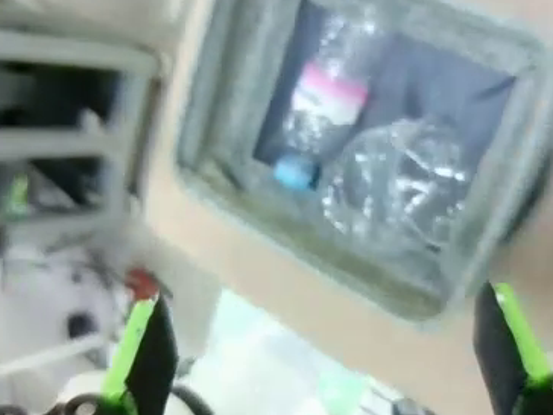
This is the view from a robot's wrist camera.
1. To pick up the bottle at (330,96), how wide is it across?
approx. 5.8 cm
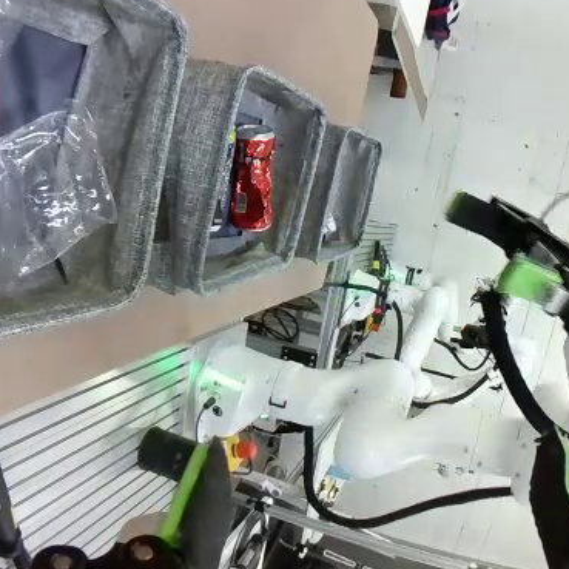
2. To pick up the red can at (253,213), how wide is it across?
approx. 4.5 cm
